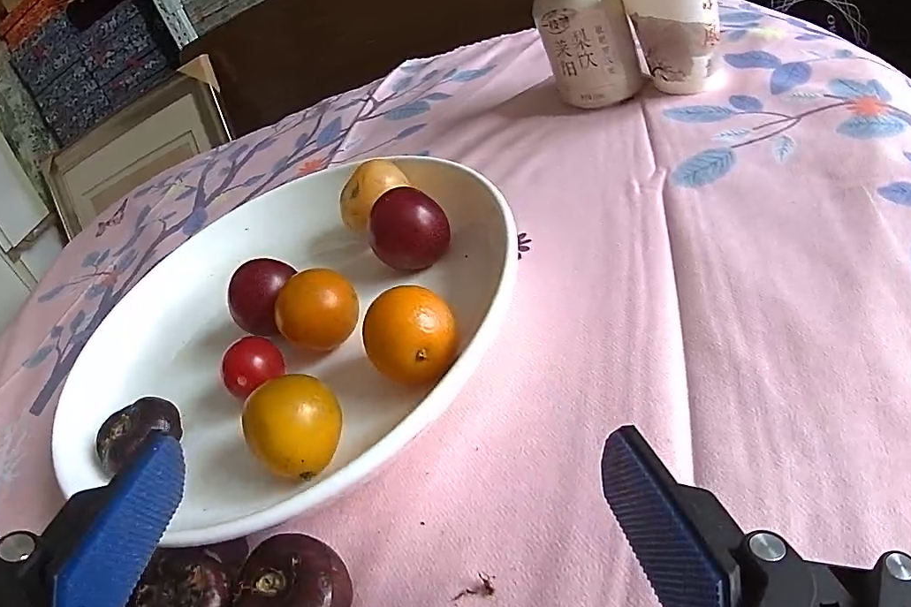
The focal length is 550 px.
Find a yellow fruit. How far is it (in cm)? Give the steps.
Position in the image: (291, 421)
Edge pixels: (259, 459), (329, 389)
Apparent size = sqrt((329 - 259)^2 + (459 - 389)^2) = 99 px
Real size ≈ 3.5 cm
Depth = focal length * real size / apparent size = 550 * 3.5 / 99 = 19.4 cm
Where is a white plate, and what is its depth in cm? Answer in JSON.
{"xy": [163, 341], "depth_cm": 31.8}
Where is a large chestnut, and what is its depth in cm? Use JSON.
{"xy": [295, 584], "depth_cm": 14.6}
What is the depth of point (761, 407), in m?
0.141
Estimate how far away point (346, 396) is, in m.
0.223
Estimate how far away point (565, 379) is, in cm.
19.1
